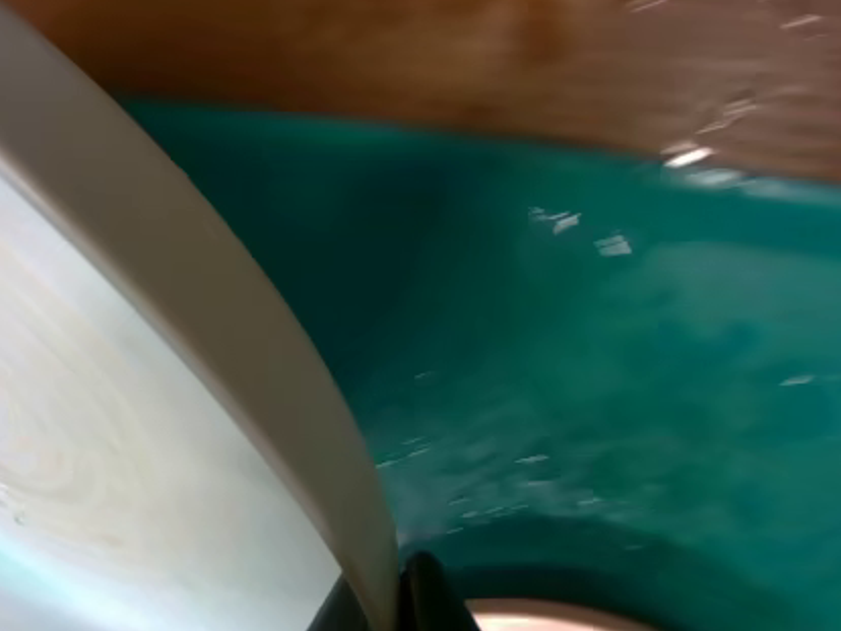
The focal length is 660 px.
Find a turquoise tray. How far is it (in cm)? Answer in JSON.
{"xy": [689, 370], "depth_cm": 16.7}
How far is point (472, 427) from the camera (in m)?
0.187
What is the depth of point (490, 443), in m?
0.187
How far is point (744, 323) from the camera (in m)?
0.161
